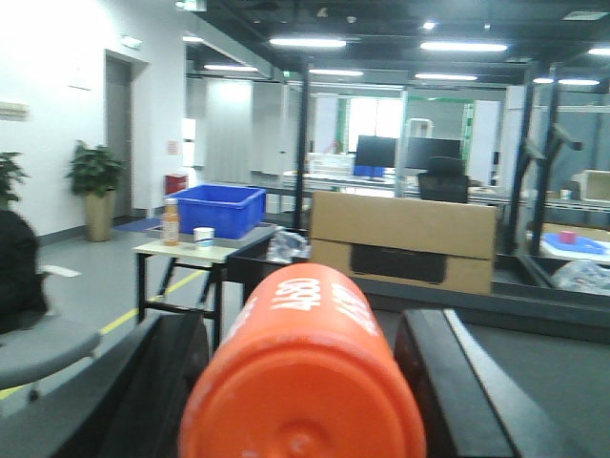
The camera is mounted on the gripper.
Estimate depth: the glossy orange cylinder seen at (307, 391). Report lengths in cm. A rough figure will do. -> 8 centimetres
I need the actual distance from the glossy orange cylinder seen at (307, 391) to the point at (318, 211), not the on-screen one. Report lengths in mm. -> 1106 millimetres
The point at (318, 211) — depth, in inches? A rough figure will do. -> 47 inches
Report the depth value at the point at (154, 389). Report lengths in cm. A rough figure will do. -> 8 centimetres
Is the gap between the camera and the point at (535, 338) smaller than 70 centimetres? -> no
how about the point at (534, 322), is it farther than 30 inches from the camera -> yes
